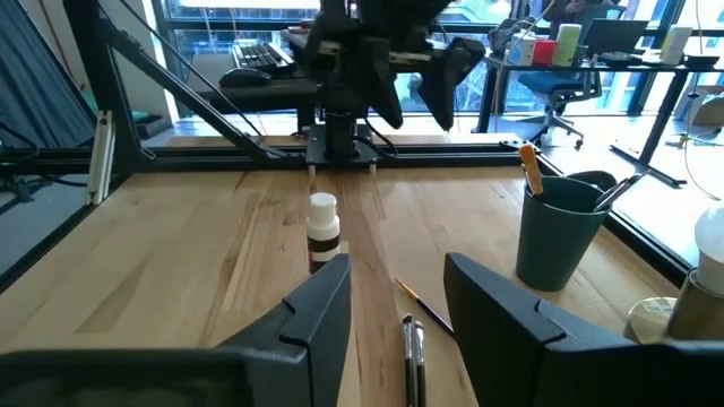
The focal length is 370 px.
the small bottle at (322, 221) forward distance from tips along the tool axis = 23.3 centimetres
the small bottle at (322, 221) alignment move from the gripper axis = 5.6 centimetres to the left, then 8.7 centimetres down
